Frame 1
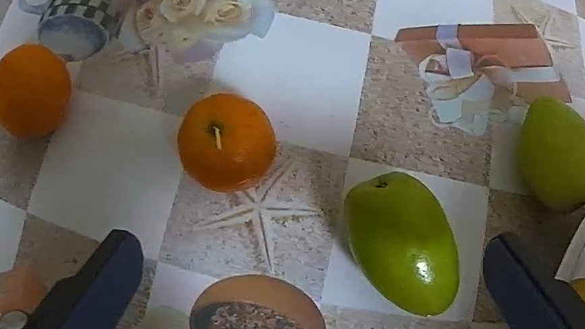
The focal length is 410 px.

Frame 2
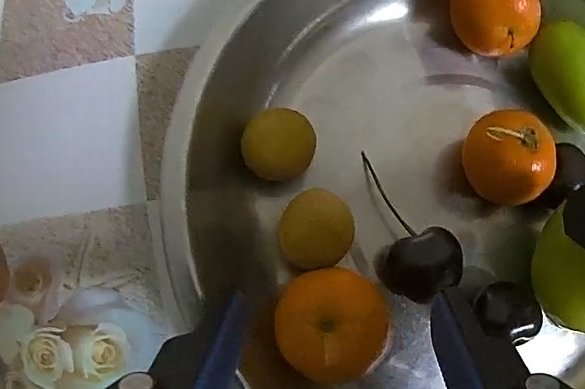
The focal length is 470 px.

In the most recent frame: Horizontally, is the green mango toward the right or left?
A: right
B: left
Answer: A
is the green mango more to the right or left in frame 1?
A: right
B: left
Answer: A
